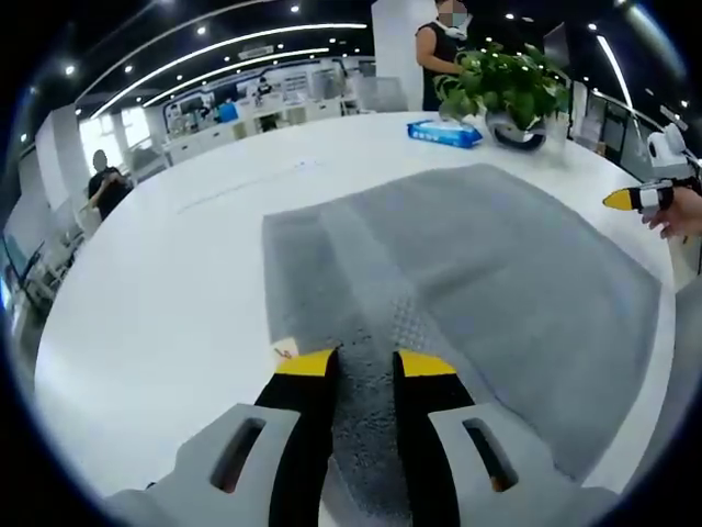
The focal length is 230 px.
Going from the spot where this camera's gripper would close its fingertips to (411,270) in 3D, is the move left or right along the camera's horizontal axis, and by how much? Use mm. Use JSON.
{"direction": "right", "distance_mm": 40}

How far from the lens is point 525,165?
37.3 centimetres

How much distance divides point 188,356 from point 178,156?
2687mm

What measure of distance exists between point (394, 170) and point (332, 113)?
242.6 cm

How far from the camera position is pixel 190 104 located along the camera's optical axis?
10.954ft

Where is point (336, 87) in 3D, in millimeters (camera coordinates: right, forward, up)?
(-347, 2637, 2347)

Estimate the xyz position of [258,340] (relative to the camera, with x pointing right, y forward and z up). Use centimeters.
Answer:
(-6.7, 13.4, -5.6)

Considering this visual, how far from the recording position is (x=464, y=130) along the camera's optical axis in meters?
0.436

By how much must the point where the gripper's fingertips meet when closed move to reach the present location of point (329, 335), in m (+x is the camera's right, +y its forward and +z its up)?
(-0.016, 0.004, 0.004)

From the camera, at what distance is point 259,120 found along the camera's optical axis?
2.425 meters

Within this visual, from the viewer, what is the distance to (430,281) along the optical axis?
6.21 inches

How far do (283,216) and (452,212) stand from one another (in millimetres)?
182

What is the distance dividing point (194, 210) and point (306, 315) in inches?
12.95

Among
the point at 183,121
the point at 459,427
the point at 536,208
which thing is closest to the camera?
the point at 459,427

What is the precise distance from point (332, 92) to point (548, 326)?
3454 millimetres

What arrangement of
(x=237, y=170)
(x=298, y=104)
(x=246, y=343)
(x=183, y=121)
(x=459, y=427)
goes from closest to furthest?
1. (x=459, y=427)
2. (x=246, y=343)
3. (x=237, y=170)
4. (x=298, y=104)
5. (x=183, y=121)

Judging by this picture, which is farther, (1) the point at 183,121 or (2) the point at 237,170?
(1) the point at 183,121

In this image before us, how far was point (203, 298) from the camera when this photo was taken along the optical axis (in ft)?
0.557

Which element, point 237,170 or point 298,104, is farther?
point 298,104

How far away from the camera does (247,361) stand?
0.125m

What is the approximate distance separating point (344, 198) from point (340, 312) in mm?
159

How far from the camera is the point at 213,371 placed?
11.8 cm

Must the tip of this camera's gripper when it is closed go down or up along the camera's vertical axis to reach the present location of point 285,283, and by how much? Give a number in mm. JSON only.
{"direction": "up", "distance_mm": 29}

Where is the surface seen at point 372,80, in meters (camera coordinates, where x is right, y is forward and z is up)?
(0.117, 1.896, 1.781)

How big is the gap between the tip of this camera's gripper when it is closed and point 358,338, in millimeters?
4

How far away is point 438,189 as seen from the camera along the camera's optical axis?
0.266 meters
